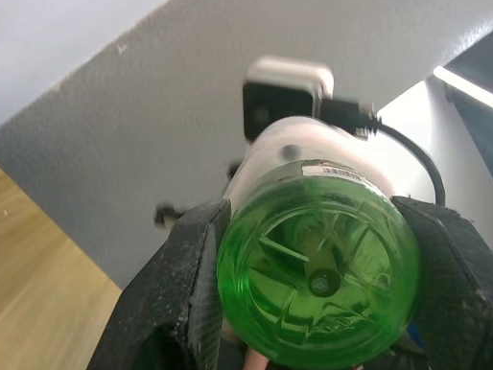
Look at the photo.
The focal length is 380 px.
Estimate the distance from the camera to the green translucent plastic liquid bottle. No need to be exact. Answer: Around 8 cm
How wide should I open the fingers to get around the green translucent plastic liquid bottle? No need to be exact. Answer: Around 4 cm
